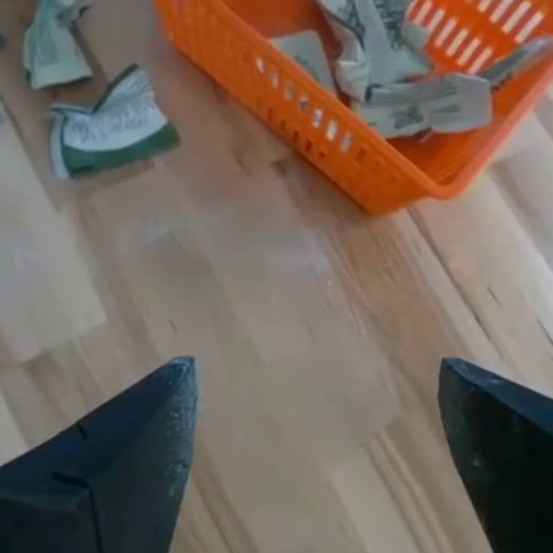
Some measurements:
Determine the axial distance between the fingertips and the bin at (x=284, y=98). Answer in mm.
roughly 107 mm
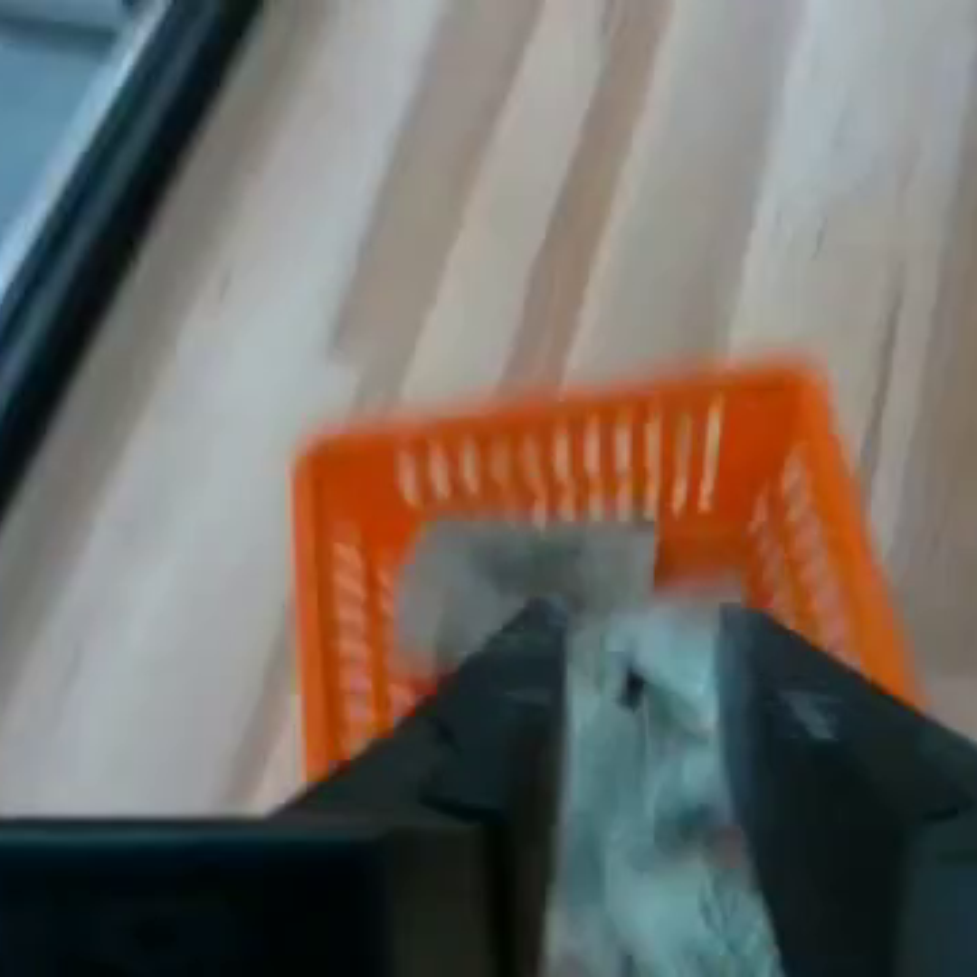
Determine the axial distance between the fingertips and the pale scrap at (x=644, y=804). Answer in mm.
roughly 51 mm
